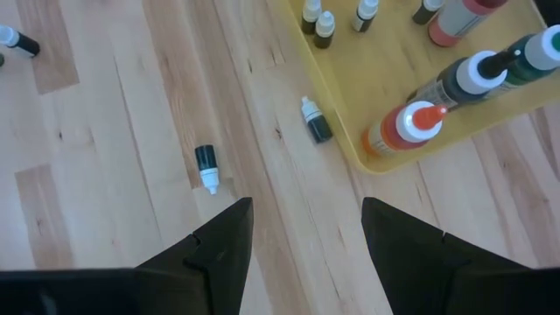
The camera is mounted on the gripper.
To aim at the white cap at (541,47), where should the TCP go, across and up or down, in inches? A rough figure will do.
Slide 7 inches right and 2 inches up.
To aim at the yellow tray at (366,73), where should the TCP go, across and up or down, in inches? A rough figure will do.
Slide 3 inches right and 1 inch up.
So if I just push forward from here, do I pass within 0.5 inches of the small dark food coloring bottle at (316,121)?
Nope
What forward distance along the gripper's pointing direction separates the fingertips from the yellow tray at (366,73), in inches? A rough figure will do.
Something like 8 inches.
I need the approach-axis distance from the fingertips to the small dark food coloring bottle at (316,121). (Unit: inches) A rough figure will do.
The small dark food coloring bottle at (316,121): 7 inches.
